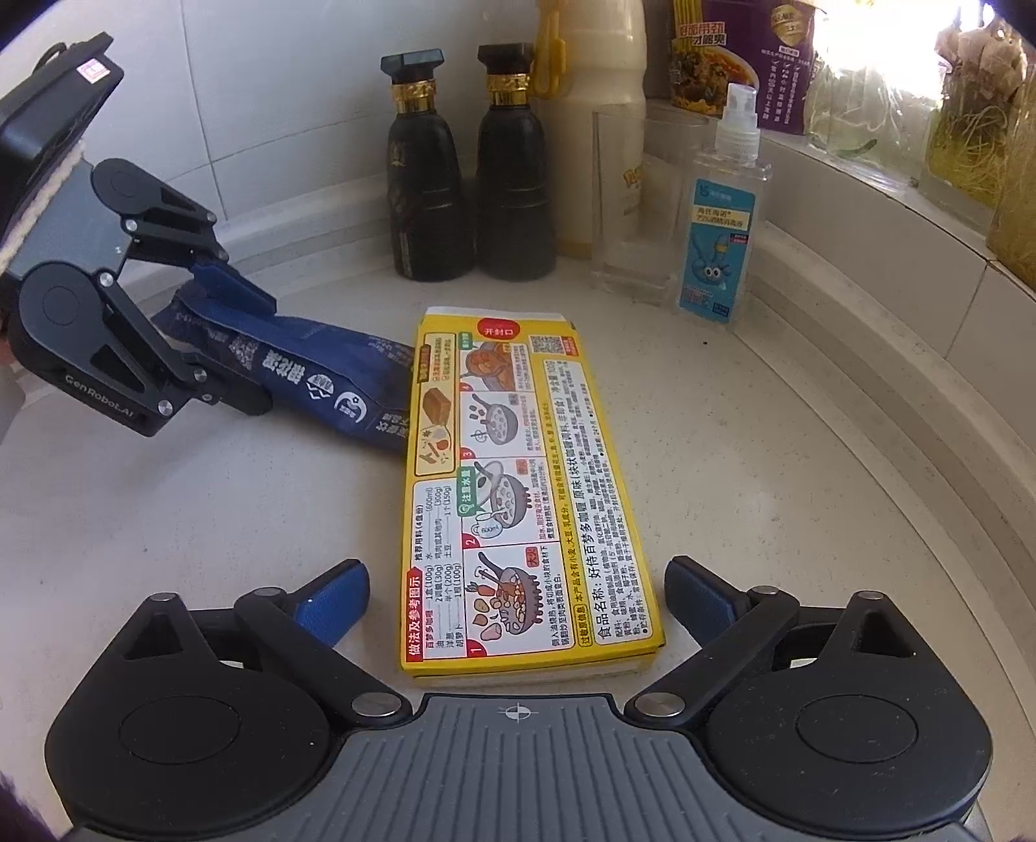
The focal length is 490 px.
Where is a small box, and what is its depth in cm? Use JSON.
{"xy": [523, 556], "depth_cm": 13.3}
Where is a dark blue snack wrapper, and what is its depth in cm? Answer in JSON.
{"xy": [350, 378], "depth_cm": 19.5}
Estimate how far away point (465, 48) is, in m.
0.237
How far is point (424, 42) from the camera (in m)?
0.227
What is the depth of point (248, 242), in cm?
27.4
